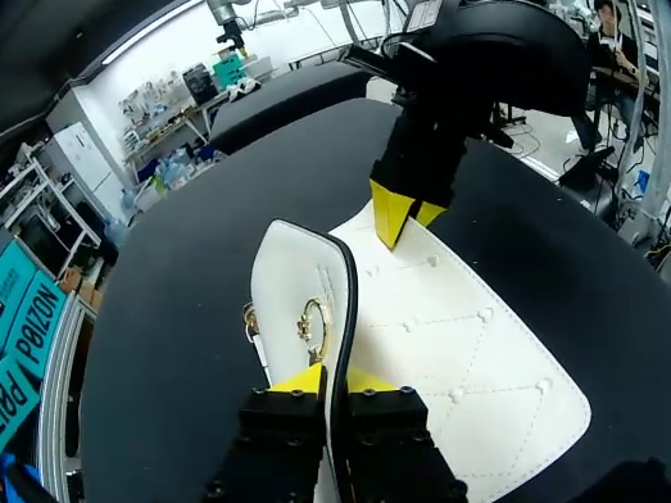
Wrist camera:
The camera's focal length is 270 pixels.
Operator: How far from the camera would you say the spot at (254, 71) is in feet? Just the number.
Robot: 11.0
Operator: distance camera the spot at (499, 254)
Give it in feet. Just the number.
Robot: 0.6
Operator: What distance is the spot at (506, 199) from the camera at in feet? Just the number.
Robot: 0.7
Operator: how far away is the spot at (123, 161) from the camera in this shot
Give it in feet. Just the number.
Robot: 10.6
Operator: Is the spot at (225, 51) out past 22 ft from the camera?
Robot: No
Operator: Distance between the spot at (254, 71) and the spot at (225, 51) please
Give it in feet. Just the number.
Robot: 2.2
Operator: Does the spot at (136, 195) lie beyond 5 ft of the camera?
Robot: Yes
